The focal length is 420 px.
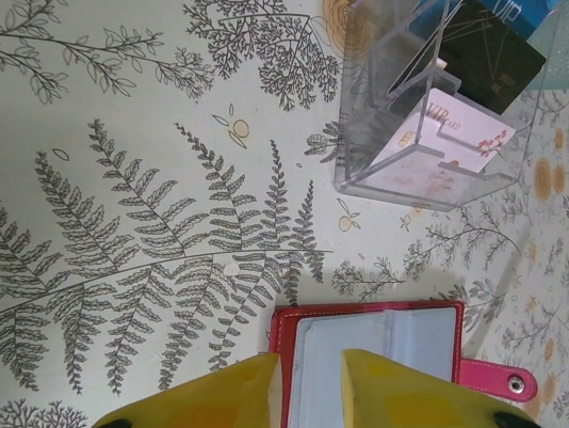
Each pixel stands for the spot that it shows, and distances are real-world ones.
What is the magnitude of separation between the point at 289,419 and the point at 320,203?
99 mm

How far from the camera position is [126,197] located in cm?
14.7

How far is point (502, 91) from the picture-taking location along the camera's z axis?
22.2 centimetres

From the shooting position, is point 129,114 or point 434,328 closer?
point 129,114

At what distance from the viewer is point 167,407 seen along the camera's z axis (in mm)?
68

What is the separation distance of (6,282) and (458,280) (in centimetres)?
25.5

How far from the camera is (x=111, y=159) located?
0.144m

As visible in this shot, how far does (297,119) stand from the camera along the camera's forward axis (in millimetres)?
192

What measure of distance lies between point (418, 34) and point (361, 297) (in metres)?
0.132

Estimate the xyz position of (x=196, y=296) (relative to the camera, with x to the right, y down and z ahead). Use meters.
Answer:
(-0.034, 0.032, 0.163)

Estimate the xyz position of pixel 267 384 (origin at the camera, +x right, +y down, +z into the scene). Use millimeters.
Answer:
(-3, 30, 74)

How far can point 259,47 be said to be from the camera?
179mm

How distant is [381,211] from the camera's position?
0.229 m

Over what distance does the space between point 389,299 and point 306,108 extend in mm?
117

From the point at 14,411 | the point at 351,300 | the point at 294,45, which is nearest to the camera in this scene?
the point at 14,411

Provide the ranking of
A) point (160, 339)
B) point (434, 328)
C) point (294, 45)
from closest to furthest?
point (160, 339) → point (294, 45) → point (434, 328)

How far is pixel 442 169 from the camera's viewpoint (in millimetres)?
199

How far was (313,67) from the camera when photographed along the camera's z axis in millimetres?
198

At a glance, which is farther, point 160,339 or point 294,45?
point 294,45

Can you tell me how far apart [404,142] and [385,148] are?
0.035 ft

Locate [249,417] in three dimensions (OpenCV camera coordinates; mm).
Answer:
(-5, 31, 64)
